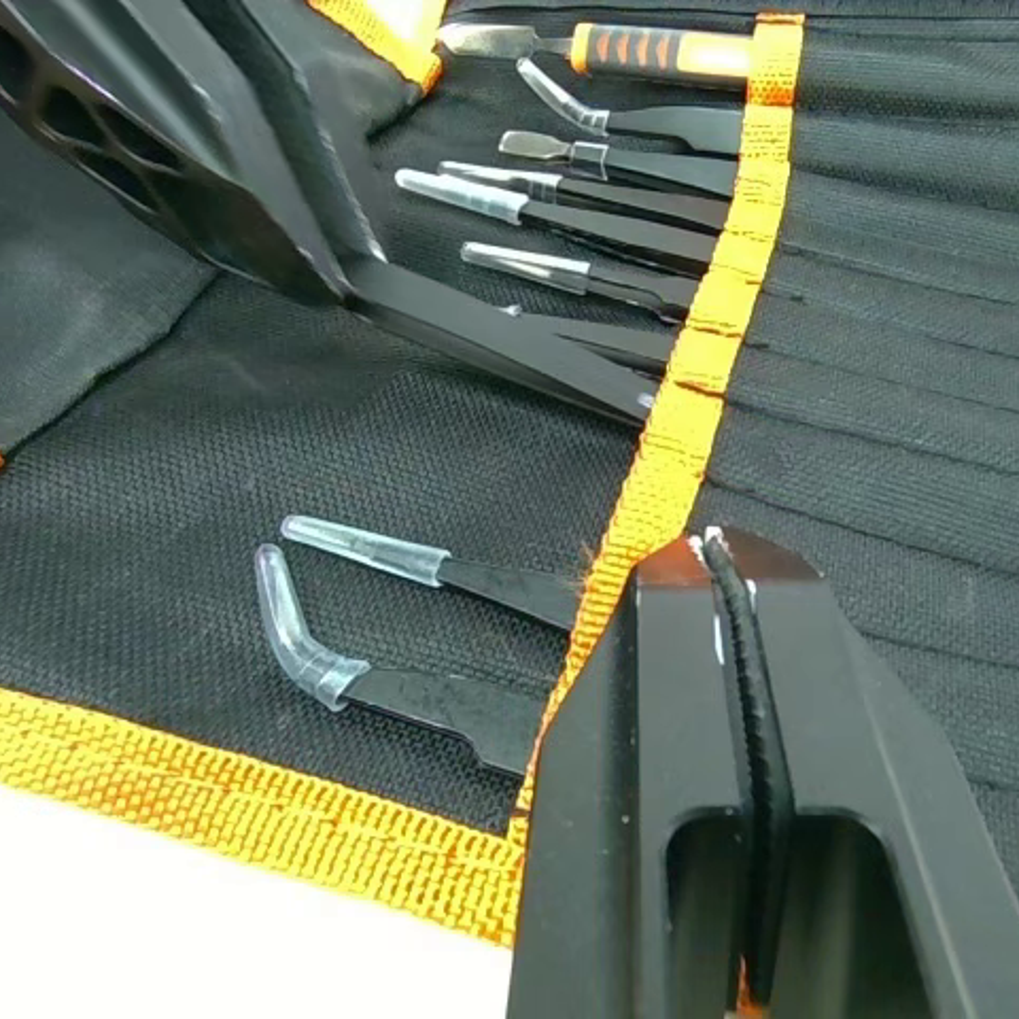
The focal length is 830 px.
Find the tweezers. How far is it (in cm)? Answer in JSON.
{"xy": [676, 249], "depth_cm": 14.6}
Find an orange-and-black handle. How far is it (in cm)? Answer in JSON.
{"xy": [665, 54], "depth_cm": 17.0}
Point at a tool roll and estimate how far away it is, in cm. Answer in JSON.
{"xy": [877, 402], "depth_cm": 12.6}
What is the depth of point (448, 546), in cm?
11.1
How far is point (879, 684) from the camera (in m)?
0.068
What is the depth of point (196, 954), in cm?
8.1
